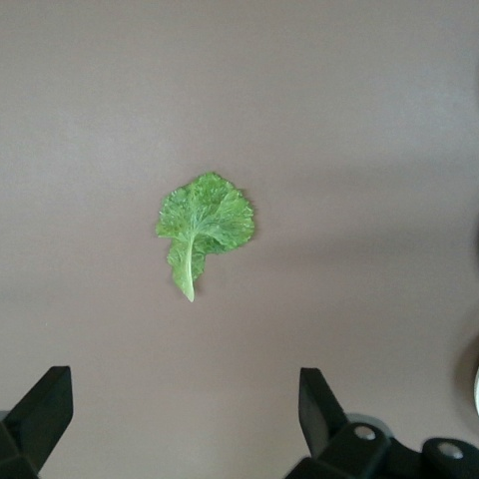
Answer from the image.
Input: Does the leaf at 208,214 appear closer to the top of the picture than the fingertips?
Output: yes
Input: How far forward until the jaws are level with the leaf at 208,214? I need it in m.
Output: 0.362
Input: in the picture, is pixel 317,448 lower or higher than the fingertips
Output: lower
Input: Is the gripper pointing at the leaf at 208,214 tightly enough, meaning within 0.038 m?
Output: no
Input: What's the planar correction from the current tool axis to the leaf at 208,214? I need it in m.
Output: right: 0.007, up: 0.071
